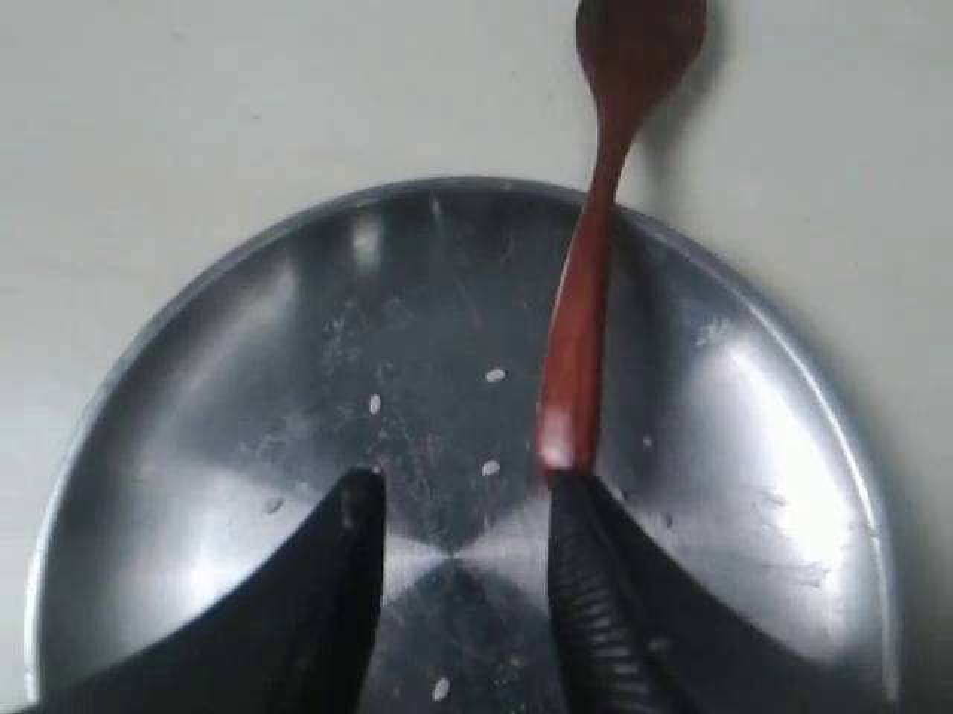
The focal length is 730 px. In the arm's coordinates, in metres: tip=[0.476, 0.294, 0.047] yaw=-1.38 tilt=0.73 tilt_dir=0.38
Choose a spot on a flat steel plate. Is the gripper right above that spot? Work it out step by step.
Flat steel plate: at (225, 445)
Going straight down, the gripper lands at: (509, 548)
Offset right in the image ≈ -0.073 m
Offset up in the image ≈ 0.024 m
Image right, in the arm's axes = (cos(yaw), sin(yaw)) = (cos(-1.38), sin(-1.38)) = (0.190, -0.982)
Image up, in the arm's axes = (-sin(yaw), cos(yaw)) = (0.982, 0.190)
Move = offset right × image right + offset up × image up = -0.073 × (0.190, -0.982) + 0.024 × (0.982, 0.190) = (0.010, 0.076) m
New position = tip + move = (0.476, 0.294) + (0.010, 0.076) = (0.486, 0.370) m
Length of the move = √(0.010² + 0.076²) = 0.077 m
Lined up (within 0.02 m)? 0.077 ≥ 0.02, so no
